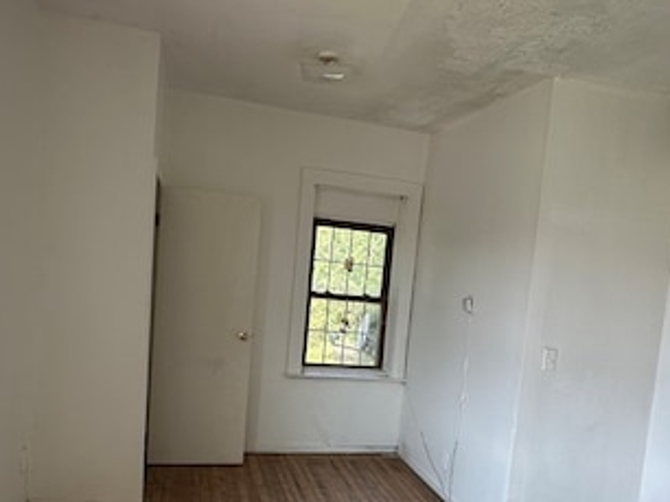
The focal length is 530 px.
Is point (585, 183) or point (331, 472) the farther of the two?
point (331, 472)

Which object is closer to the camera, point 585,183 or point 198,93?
point 585,183

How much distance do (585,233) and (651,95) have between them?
2.68 feet

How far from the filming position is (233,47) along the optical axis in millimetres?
2940

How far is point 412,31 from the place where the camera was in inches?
102

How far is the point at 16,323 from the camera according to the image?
244cm

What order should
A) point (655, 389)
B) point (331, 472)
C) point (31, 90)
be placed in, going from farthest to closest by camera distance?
point (331, 472) → point (655, 389) → point (31, 90)

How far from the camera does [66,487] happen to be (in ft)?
8.91

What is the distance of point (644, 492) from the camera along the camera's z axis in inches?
117

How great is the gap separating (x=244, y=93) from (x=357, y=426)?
258 centimetres

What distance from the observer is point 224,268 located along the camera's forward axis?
368 centimetres

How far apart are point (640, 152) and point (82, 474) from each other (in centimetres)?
348

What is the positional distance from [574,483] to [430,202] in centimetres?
221

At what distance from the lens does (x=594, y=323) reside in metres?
2.92

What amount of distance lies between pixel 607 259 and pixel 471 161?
3.64 feet

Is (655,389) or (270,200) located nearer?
(655,389)

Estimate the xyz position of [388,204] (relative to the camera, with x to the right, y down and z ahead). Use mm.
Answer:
(421, -318, 4294)

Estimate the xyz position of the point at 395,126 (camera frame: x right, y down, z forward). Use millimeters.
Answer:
(450, -886, 4181)

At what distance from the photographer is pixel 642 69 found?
2.74m

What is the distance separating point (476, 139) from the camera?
361 cm

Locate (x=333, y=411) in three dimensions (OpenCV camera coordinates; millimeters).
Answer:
(-8, 1288, 4072)

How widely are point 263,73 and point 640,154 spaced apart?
2141mm

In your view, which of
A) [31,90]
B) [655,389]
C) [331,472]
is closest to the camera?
[31,90]
